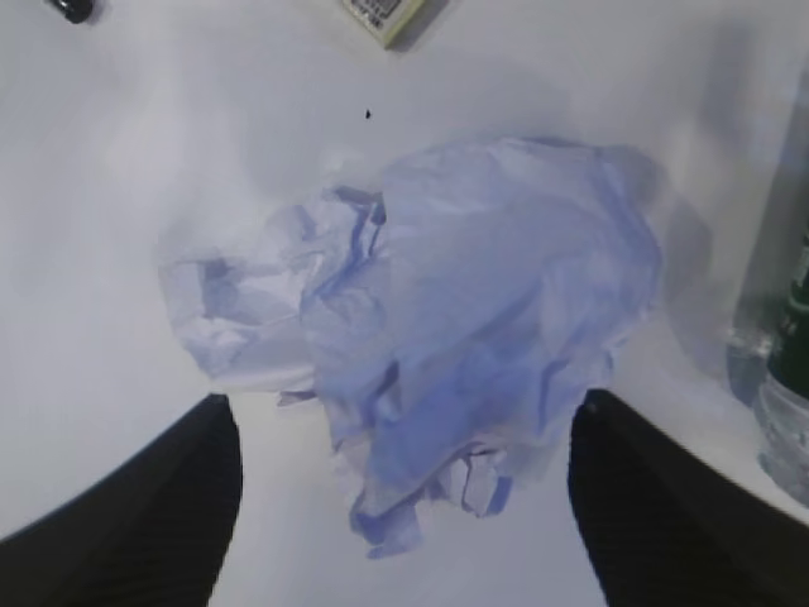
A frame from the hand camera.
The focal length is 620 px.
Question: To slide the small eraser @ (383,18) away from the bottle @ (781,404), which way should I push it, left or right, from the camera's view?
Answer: left

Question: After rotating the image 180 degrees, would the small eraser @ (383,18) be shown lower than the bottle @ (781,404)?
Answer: yes

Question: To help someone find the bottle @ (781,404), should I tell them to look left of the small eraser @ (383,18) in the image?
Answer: no

